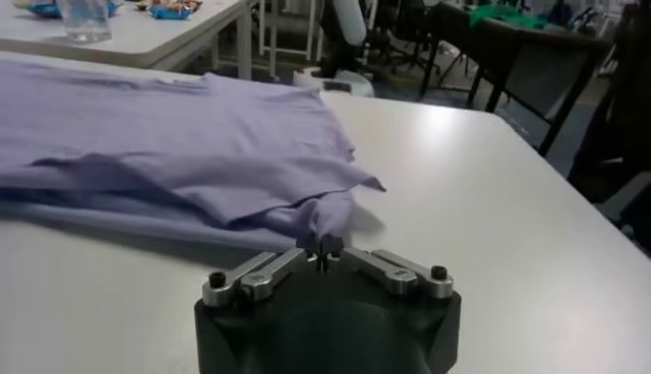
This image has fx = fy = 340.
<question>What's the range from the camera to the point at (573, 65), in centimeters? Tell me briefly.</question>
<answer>From the viewpoint of this photo, the point at (573, 65) is 195.1 cm away.</answer>
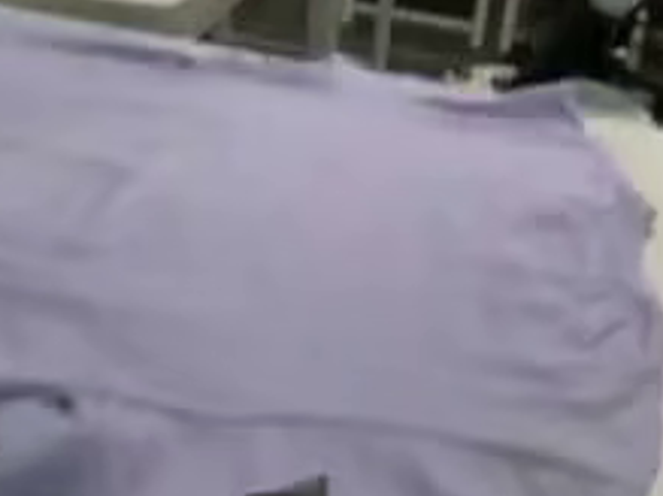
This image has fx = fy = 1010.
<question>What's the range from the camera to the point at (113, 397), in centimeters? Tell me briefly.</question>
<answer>From the viewpoint of this photo, the point at (113, 397) is 35.6 cm away.</answer>
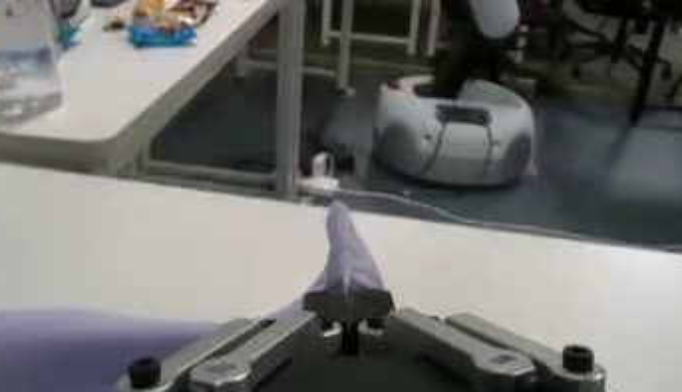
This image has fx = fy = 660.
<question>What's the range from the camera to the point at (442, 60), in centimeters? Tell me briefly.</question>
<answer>From the viewpoint of this photo, the point at (442, 60) is 242.3 cm away.</answer>
